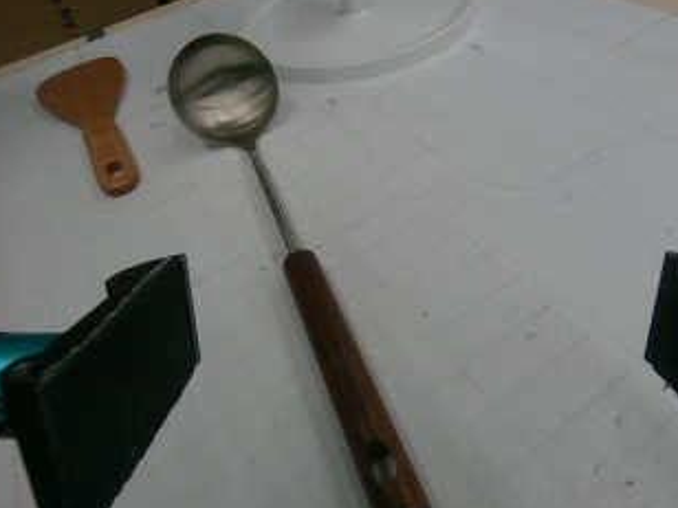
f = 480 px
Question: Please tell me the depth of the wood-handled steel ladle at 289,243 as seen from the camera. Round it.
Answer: Approximately 24 cm.

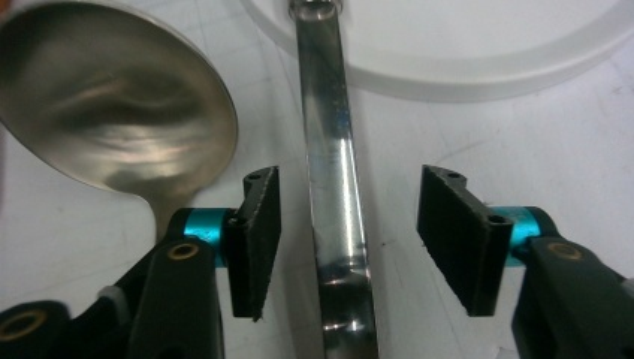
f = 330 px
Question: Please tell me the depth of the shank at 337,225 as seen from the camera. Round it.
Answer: Approximately 10 cm.

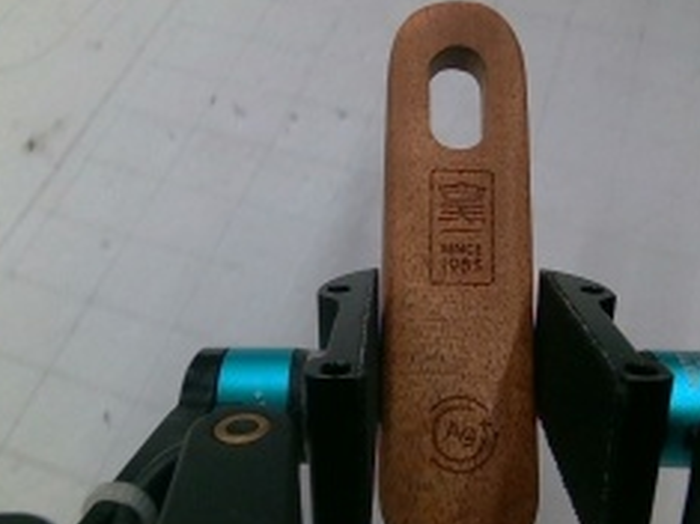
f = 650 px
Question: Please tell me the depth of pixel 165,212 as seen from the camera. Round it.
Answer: Approximately 18 cm.

